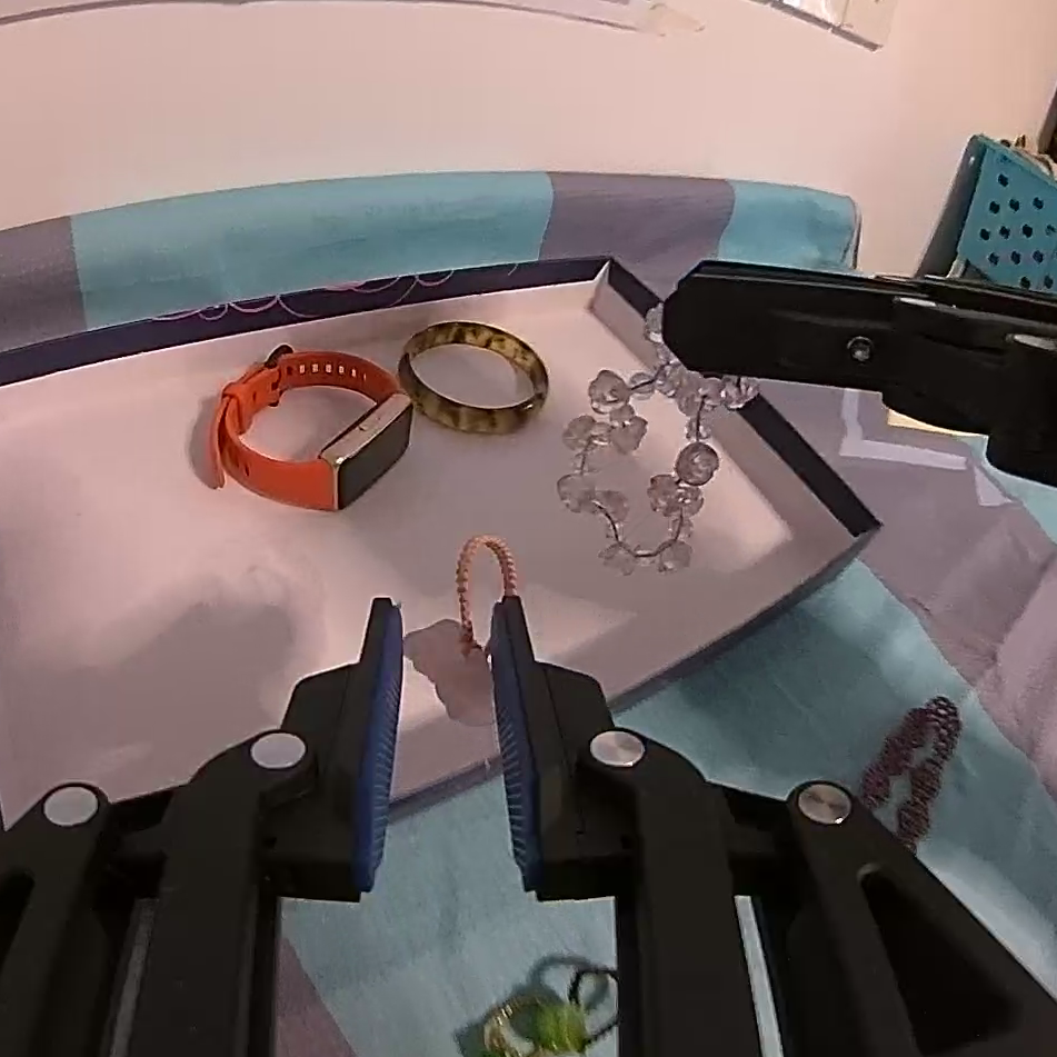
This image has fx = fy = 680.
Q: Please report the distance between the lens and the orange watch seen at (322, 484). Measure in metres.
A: Approximately 0.212 metres.
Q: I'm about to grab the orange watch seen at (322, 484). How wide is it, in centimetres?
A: Approximately 6.6 centimetres.
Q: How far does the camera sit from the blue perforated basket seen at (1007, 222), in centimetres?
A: Approximately 59.1 centimetres.
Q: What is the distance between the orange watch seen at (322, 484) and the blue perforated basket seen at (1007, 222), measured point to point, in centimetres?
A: Approximately 87.5 centimetres.
